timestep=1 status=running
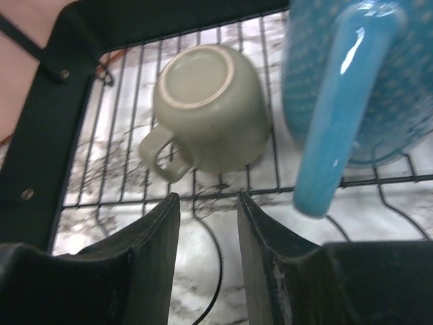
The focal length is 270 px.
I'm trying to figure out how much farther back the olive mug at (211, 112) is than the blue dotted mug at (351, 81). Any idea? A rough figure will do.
~55 mm.
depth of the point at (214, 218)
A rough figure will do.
~185 mm.
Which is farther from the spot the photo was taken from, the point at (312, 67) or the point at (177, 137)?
The point at (177, 137).
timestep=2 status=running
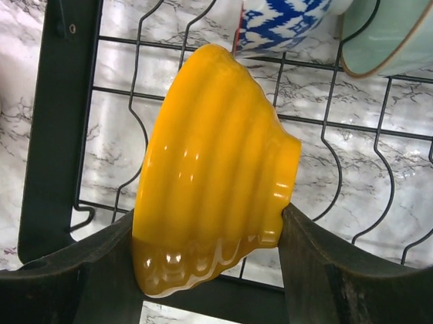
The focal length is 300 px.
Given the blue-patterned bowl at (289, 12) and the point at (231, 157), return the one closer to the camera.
The point at (231, 157).
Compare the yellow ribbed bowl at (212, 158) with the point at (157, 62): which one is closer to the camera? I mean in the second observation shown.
The yellow ribbed bowl at (212, 158).
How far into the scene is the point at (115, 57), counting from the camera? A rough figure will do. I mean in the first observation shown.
~273 mm.
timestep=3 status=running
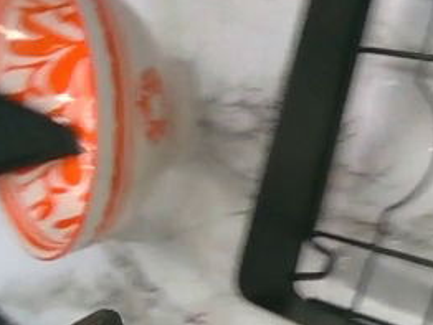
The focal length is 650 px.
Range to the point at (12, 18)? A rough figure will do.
~293 mm.
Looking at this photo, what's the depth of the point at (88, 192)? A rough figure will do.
~227 mm.
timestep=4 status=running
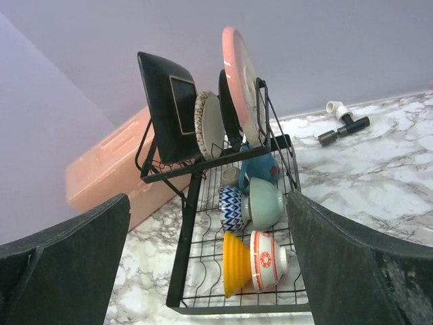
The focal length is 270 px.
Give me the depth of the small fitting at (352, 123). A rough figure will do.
~669 mm.
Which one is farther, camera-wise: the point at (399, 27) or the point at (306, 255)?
The point at (399, 27).
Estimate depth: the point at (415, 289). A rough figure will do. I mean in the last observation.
~54 mm.
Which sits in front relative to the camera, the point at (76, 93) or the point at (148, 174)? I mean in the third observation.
The point at (148, 174).
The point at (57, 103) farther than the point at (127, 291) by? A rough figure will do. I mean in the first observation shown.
~134 mm.
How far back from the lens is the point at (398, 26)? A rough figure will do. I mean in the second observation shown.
~188 mm.
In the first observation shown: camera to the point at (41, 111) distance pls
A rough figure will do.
~183 mm.
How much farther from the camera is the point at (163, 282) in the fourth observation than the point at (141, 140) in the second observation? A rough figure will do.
393 mm.
